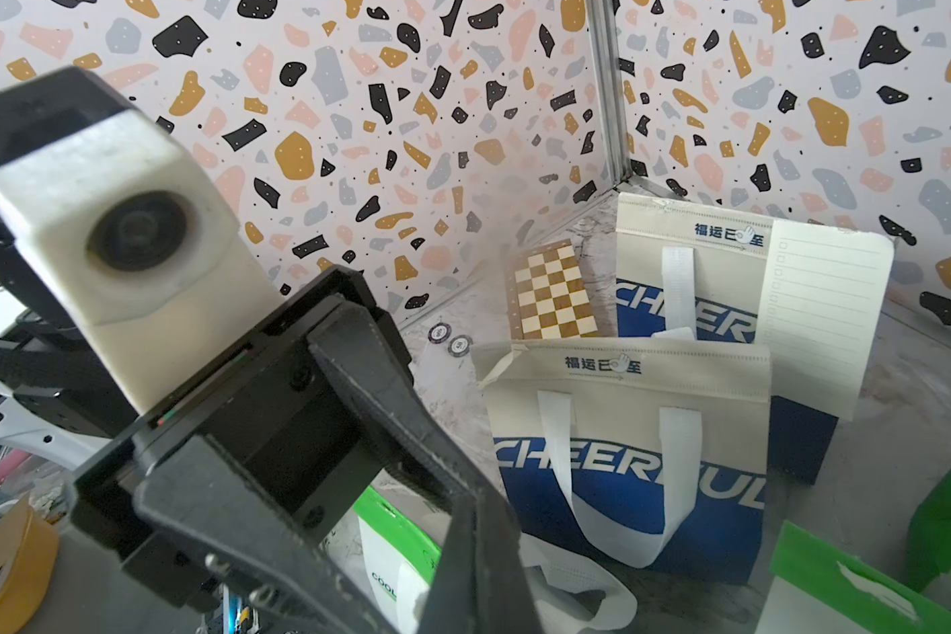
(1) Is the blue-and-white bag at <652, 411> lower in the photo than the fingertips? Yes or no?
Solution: no
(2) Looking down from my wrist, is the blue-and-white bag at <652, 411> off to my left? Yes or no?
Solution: no
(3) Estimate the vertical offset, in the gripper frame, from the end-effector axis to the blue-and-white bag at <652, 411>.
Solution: down by 13.8 cm
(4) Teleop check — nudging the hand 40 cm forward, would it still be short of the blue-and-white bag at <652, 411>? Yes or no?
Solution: no
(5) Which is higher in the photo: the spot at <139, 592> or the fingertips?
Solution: the fingertips
